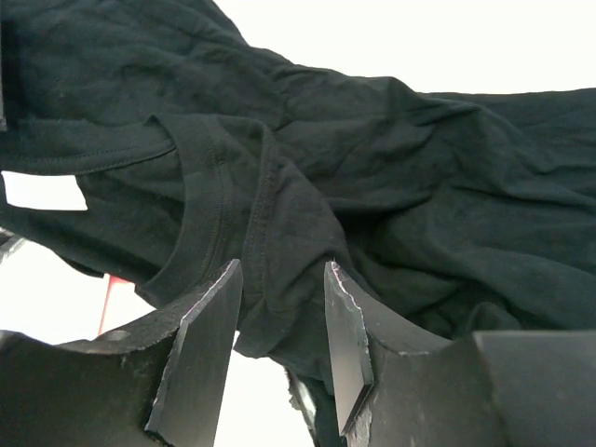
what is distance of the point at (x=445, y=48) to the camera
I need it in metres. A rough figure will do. 0.47 m
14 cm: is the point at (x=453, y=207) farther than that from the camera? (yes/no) Yes
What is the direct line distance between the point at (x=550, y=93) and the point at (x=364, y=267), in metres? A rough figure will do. 0.25 m
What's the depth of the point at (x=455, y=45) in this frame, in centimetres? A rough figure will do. 46 cm
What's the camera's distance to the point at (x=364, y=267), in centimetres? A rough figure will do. 33 cm
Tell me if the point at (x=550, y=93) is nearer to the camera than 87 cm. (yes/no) Yes
